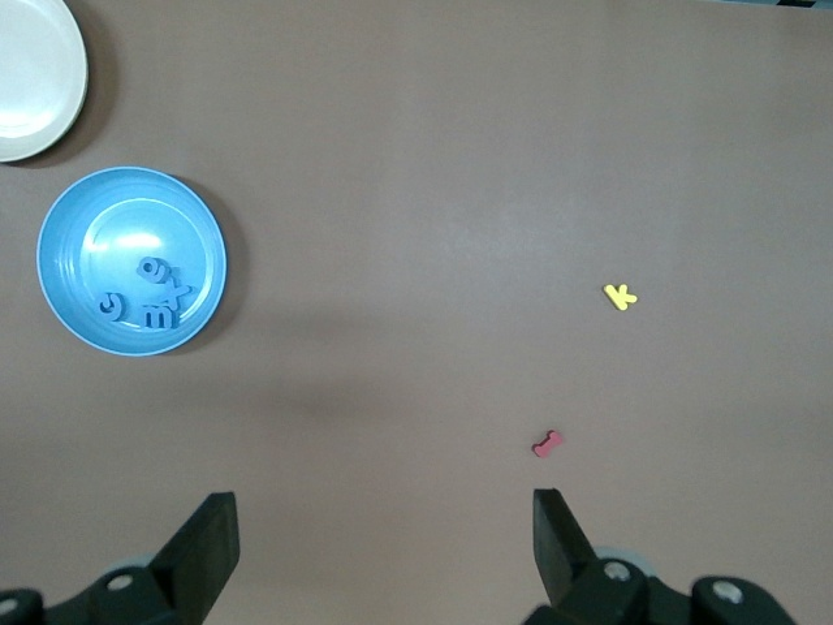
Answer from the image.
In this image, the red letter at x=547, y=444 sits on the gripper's right.
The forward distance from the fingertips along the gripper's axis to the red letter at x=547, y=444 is 39 cm.
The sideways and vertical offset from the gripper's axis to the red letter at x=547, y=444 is 16 cm right and 13 cm down.
